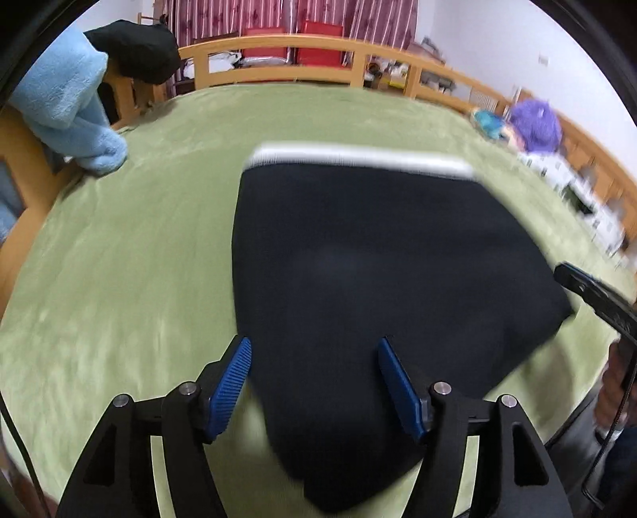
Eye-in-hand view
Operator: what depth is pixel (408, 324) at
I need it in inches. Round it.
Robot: ~6 in.
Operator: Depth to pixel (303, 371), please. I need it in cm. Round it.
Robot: ~13 cm.
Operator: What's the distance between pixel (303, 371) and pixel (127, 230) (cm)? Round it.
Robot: ~28 cm.
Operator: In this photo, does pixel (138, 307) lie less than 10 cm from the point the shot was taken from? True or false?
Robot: False.
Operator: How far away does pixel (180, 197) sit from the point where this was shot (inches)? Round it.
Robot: ~11 in.
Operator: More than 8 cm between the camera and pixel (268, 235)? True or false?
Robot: True.
